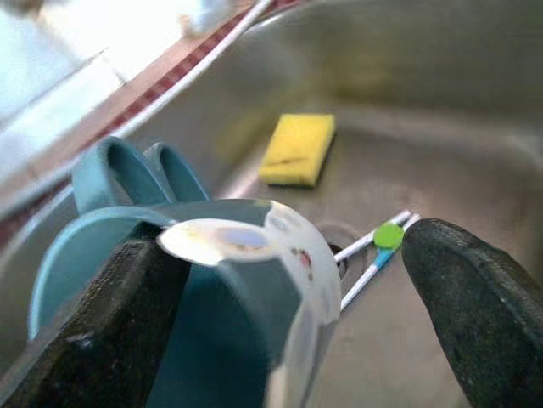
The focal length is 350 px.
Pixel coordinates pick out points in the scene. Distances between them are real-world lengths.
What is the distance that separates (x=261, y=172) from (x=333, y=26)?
169 millimetres

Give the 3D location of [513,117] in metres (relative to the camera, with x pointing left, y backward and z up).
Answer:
(-0.212, -0.297, 0.076)

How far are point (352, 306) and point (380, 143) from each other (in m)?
0.192

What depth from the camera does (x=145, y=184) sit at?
11.7 centimetres

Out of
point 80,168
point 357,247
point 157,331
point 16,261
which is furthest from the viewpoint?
point 357,247

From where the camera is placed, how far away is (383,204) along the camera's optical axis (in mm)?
338

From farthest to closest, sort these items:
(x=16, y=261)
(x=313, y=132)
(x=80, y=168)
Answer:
(x=313, y=132) → (x=16, y=261) → (x=80, y=168)

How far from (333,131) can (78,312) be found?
378 mm

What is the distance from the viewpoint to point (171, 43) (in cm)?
38.9

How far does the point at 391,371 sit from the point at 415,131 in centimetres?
23.8

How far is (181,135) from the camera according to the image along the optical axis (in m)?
0.337

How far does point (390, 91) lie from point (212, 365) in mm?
341

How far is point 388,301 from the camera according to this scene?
27.1 cm

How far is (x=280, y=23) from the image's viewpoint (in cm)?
36.0

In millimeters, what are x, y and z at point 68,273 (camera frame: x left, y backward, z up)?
(57, -93, -19)

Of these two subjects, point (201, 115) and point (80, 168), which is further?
point (201, 115)

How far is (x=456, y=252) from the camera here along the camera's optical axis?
0.249ft

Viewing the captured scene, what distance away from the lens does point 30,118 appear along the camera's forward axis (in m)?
0.321

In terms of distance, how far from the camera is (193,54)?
349 mm

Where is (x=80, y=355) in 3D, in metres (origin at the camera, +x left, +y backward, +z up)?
(0.031, -0.054, -0.025)

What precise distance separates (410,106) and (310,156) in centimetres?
11.7

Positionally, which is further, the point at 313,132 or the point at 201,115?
the point at 313,132
